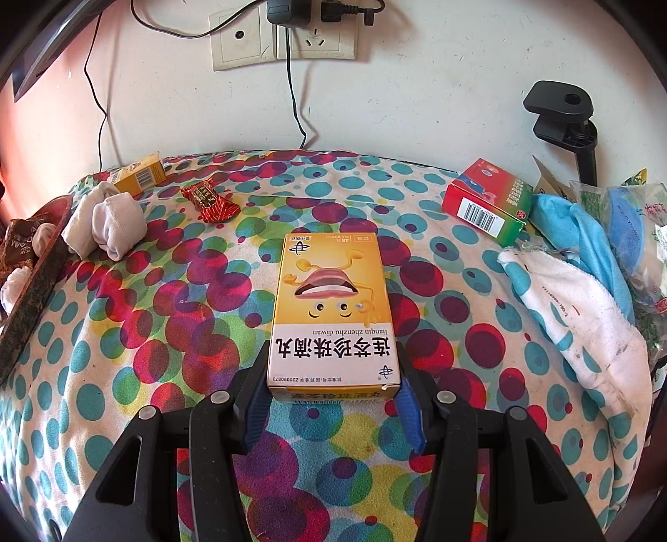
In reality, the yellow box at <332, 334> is 5.0 cm wide.
